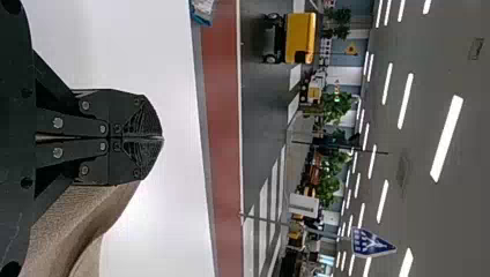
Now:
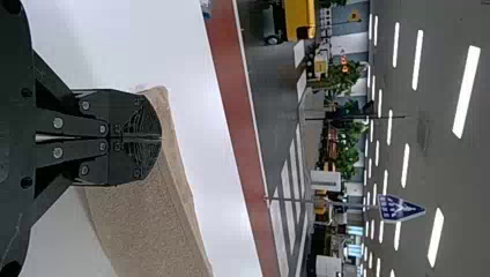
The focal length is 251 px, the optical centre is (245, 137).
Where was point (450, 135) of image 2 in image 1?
[427, 177]
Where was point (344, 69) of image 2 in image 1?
[336, 99]
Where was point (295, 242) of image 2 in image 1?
[264, 264]
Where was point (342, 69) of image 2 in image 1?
[334, 99]
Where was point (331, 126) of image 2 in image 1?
[316, 152]
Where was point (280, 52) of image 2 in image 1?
[276, 72]
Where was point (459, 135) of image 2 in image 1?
[436, 178]
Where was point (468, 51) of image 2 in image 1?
[452, 100]
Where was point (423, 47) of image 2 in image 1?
[412, 90]
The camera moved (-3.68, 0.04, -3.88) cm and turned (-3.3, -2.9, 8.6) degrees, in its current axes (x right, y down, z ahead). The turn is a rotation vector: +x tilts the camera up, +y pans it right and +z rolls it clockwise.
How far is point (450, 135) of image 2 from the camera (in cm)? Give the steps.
In image 1: (427, 177)
Lens distortion: small
Without the rotation = (427, 177) rotated by (3.3, 2.9, -8.6) degrees = (449, 134)
Parallax in x = 449 - 450 = -1 px, too small to triangulate
Depth ≈ 385.5 cm
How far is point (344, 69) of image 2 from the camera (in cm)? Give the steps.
In image 1: (336, 99)
Lens distortion: small
Without the rotation = (336, 99) rotated by (3.3, 2.9, -8.6) degrees = (344, 69)
Parallax in x = 344 - 344 = 0 px, too small to triangulate
Depth ≈ 863.7 cm
